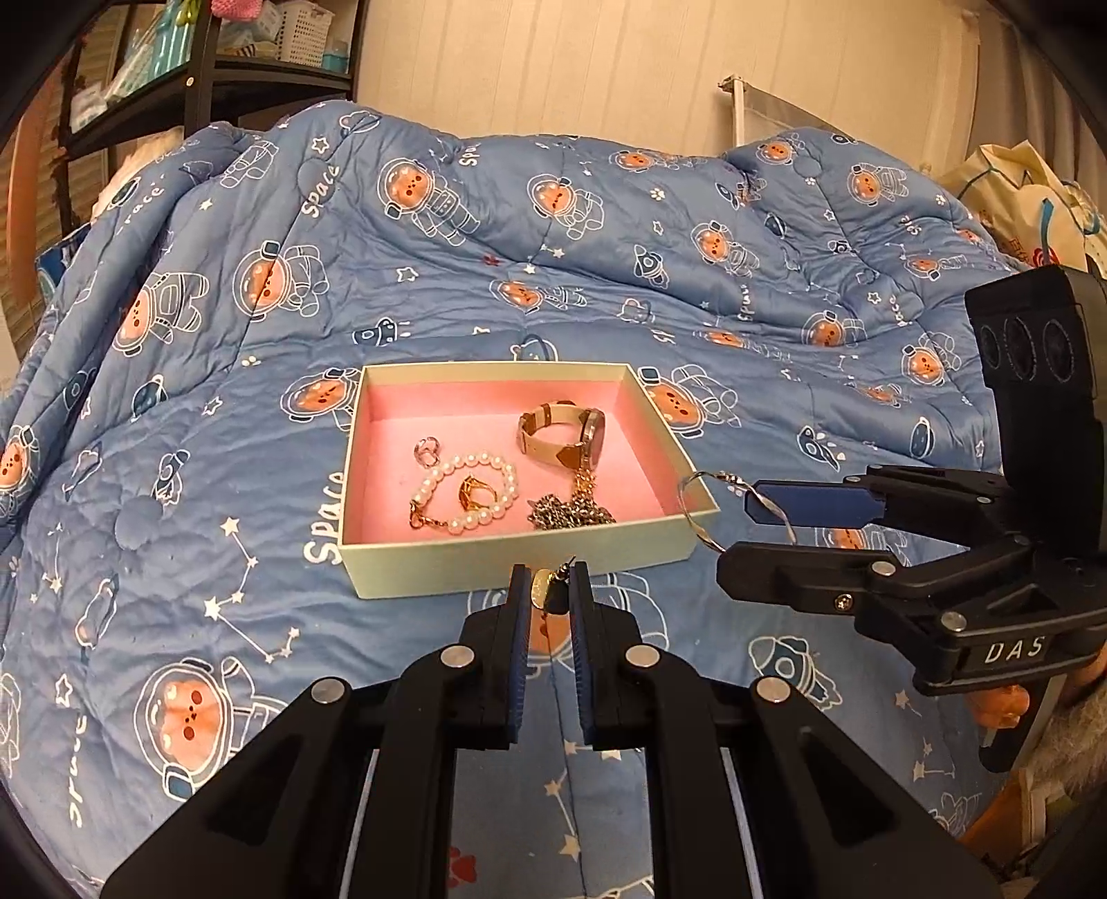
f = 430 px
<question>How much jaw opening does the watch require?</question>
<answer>about 6 cm</answer>
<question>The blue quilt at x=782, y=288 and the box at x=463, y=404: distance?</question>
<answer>about 54 cm</answer>
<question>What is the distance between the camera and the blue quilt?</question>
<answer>about 55 cm</answer>
